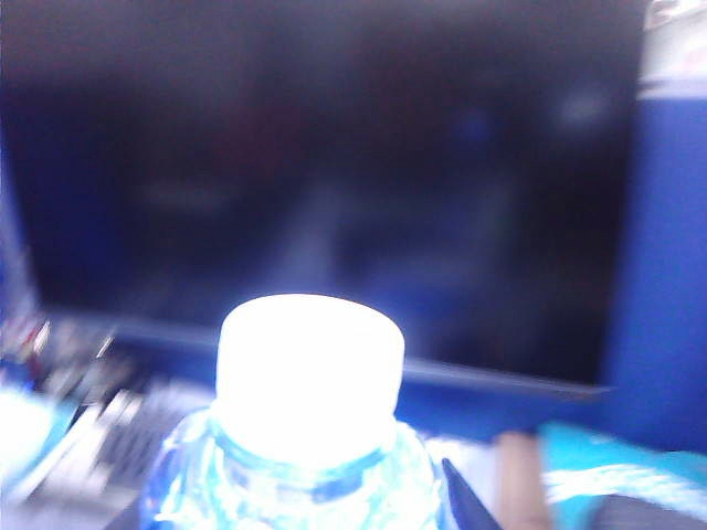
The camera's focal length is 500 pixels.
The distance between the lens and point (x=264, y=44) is 0.425 m.
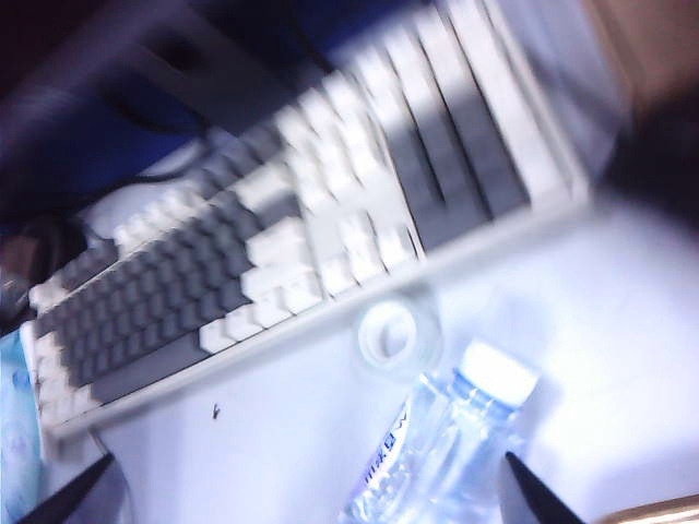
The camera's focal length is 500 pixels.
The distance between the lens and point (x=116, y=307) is 0.374 m.
